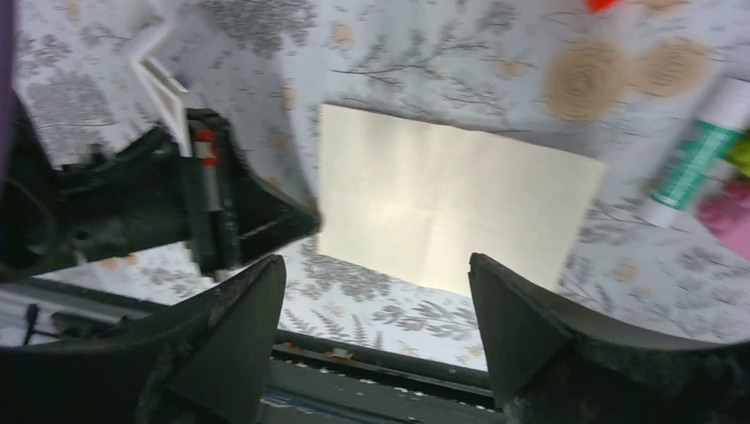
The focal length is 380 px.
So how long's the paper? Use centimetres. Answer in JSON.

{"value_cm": 18.9}

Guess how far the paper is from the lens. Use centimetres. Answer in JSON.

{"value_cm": 27.6}

